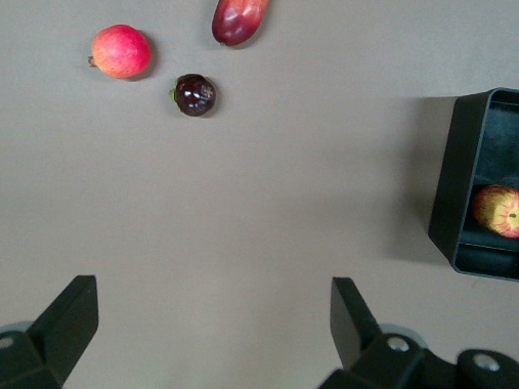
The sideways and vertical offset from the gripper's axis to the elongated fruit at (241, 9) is 1 cm right and 21 cm up.
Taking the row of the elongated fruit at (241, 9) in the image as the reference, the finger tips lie below it.
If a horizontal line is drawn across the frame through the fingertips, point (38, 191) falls above it.
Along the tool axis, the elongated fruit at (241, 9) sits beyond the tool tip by 38 cm.
